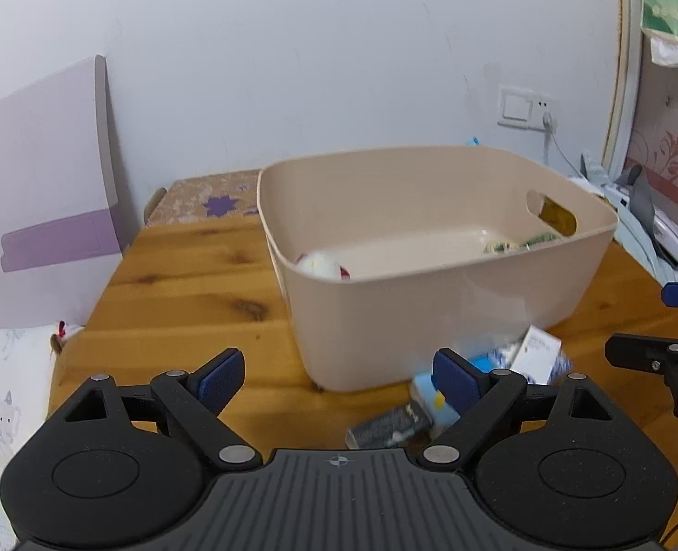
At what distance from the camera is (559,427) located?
0.06 meters

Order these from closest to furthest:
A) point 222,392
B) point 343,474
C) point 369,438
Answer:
point 343,474 → point 222,392 → point 369,438

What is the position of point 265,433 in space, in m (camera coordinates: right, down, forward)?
(-0.051, 0.110, 0.222)

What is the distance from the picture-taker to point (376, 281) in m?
0.17

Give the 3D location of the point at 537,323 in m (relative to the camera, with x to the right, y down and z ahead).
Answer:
(0.164, 0.040, 0.252)

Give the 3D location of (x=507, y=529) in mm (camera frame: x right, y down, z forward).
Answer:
(27, 41, 39)

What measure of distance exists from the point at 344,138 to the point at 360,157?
0.33 metres

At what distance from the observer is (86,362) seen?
26.1cm

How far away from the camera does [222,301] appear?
0.33 m

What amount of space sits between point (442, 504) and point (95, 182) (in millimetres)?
672

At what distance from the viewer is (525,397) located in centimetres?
8.5

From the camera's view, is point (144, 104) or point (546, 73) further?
point (546, 73)

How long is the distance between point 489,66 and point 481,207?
400 millimetres

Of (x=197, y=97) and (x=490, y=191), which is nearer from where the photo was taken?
(x=490, y=191)

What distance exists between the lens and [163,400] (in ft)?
0.26

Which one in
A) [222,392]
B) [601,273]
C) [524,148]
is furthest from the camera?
[524,148]

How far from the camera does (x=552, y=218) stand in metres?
0.40

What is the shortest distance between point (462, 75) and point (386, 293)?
611mm

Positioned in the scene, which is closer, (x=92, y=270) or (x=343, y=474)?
(x=343, y=474)

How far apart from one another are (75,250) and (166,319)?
16.83 inches

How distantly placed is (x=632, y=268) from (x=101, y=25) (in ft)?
3.19

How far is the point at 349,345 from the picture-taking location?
0.651 feet

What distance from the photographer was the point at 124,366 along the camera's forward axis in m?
0.26
